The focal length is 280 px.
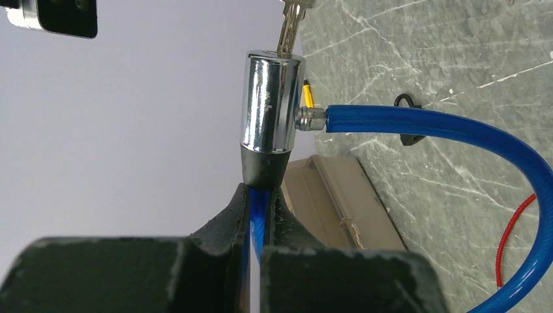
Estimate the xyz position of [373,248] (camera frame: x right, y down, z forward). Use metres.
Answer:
(0.175, 0.162, 0.501)

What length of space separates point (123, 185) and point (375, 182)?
0.579 metres

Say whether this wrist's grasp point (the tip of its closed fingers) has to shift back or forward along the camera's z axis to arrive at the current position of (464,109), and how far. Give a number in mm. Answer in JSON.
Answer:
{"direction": "forward", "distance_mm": 259}

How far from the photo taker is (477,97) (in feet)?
1.278

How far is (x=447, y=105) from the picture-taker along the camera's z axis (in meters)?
0.432

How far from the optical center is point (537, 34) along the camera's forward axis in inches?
12.65

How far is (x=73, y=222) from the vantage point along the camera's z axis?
2.045 ft

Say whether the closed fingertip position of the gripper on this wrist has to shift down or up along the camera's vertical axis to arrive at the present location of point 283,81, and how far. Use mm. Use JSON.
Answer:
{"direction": "up", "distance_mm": 48}

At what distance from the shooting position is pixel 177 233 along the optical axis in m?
0.693

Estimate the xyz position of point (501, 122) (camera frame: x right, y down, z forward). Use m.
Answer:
(0.295, -0.047, 0.363)

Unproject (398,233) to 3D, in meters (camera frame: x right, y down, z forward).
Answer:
(0.243, 0.149, 0.553)

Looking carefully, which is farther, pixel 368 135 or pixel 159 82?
pixel 159 82

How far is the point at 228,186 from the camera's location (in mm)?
749

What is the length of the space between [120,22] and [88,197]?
43.6 cm

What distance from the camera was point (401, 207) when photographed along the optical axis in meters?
0.543

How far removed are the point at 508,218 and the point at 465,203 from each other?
0.191ft

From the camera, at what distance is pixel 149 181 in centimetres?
68.4

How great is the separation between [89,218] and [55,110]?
25.7cm

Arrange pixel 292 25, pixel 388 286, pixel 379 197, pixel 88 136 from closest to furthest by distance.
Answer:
pixel 388 286
pixel 292 25
pixel 379 197
pixel 88 136

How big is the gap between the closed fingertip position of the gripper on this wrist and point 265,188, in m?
0.020

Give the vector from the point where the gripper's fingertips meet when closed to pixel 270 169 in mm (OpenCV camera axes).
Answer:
(4, -13, -24)

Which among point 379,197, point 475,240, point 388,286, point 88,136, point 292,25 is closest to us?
point 388,286

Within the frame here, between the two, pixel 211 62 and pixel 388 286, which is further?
pixel 211 62

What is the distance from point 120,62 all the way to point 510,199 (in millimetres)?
813

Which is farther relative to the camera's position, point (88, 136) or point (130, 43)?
point (130, 43)

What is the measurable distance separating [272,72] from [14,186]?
0.747m

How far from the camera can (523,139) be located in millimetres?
342
